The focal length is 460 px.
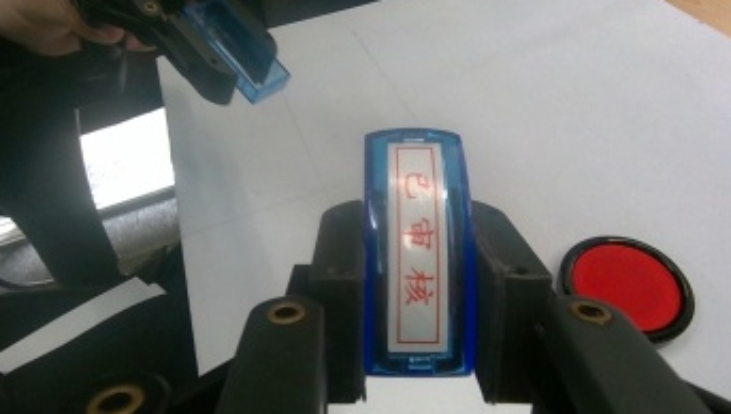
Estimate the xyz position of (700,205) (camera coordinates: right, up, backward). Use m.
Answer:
(0.220, 0.001, -0.301)

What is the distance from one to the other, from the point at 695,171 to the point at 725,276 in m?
0.086

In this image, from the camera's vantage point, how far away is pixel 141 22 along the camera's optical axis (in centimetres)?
20.1

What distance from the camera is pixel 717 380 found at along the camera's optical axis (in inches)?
9.06

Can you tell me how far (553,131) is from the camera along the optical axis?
36.0 cm

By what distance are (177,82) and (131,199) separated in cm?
103.1

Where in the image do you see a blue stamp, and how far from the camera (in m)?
(418, 250), 0.090 m

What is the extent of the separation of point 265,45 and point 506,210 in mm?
189

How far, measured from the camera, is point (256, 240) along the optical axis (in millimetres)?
320

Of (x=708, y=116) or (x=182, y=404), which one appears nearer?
(x=182, y=404)

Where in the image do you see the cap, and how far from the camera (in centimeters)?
(237, 48), 22.2 centimeters

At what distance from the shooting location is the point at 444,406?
0.774ft

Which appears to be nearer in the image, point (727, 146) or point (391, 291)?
point (391, 291)

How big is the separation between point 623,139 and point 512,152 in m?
0.084

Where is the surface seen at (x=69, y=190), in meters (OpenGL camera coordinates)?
(-0.273, 0.015, -0.425)

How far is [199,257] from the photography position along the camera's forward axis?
31.5 cm

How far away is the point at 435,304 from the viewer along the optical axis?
88mm

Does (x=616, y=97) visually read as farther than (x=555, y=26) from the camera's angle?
No

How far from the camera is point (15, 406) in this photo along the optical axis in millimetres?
271
